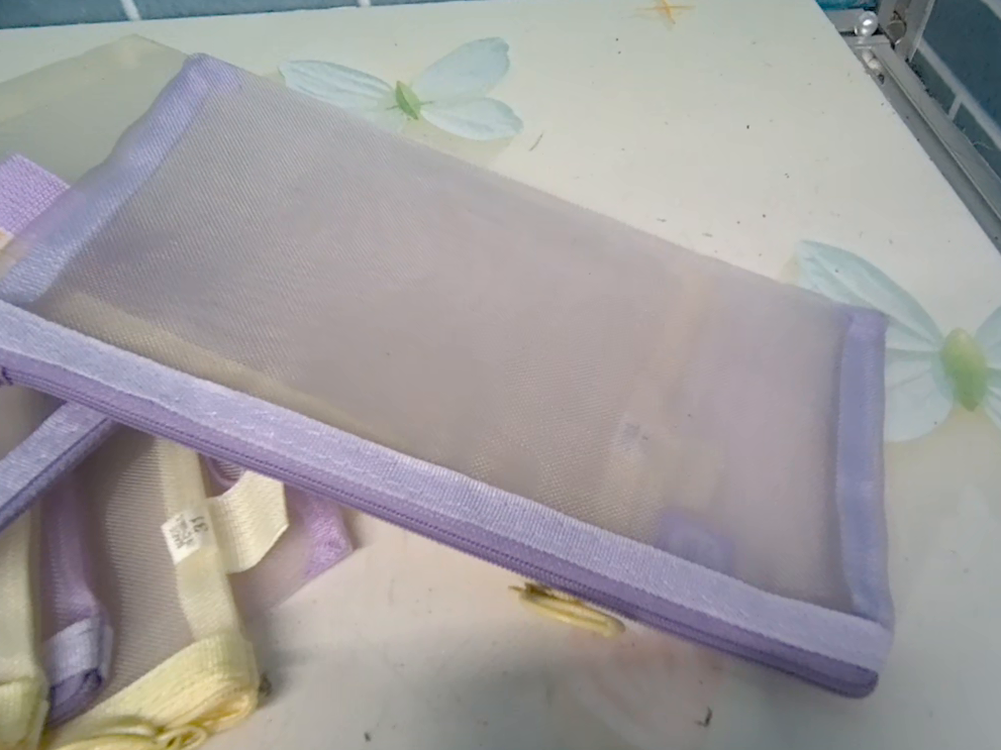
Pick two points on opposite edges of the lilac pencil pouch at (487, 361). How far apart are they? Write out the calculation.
Physical size ≈ 22.5 cm
Edge pixels: (52, 205), (881, 502)
Size in pixels = √((881 - 52)² + (502 - 205)²) = 881 px
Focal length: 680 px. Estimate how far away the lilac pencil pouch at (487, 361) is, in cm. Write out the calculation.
Depth = focal length · physical size / size in pixels = 680 · 22.5 / 881 = 17.4 cm
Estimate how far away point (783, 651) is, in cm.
15.1
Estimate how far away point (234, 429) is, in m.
0.15
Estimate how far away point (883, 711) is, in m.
0.16
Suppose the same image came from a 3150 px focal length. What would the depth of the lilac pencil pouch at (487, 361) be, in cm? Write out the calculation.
Depth = focal length · physical size / size in pixels = 3150 · 22.5 / 881 = 80.4 cm
